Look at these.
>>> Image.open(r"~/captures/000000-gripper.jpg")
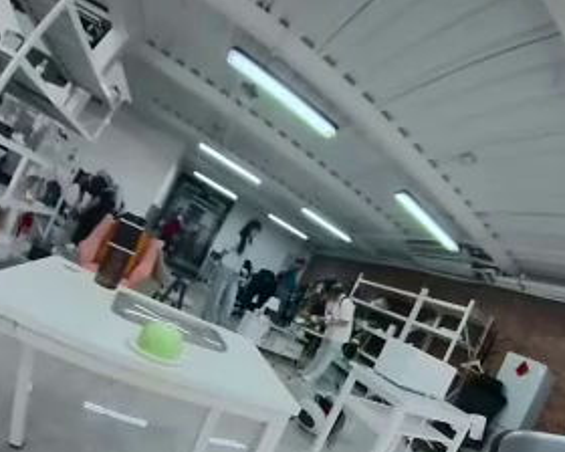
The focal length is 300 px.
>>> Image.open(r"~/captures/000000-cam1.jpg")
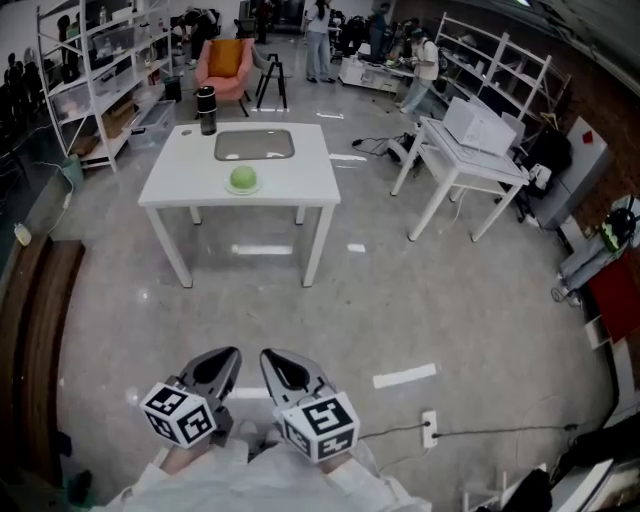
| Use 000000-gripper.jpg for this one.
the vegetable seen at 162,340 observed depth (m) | 0.67 |
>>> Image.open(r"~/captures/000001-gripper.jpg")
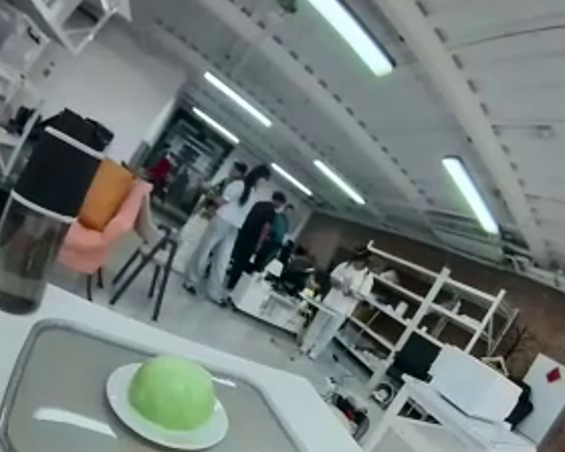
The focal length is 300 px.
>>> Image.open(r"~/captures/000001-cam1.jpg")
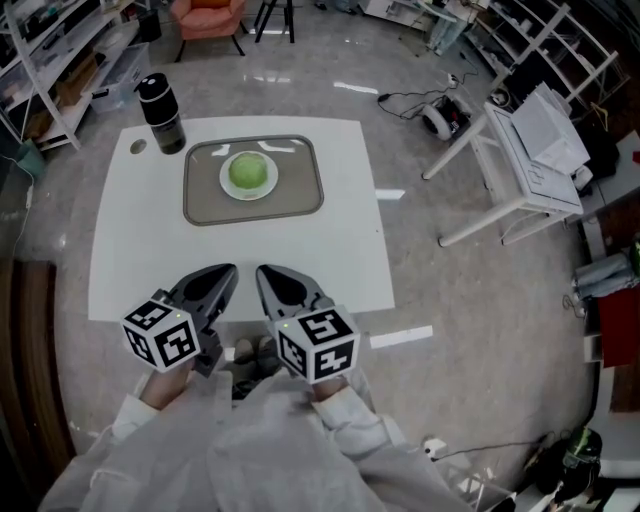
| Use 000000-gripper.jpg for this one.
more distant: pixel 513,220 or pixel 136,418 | pixel 513,220 |
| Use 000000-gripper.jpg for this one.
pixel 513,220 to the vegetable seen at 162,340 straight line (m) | 3.67 |
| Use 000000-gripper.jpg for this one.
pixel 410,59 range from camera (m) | 2.18 |
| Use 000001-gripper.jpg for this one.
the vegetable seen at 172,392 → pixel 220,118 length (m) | 6.09 |
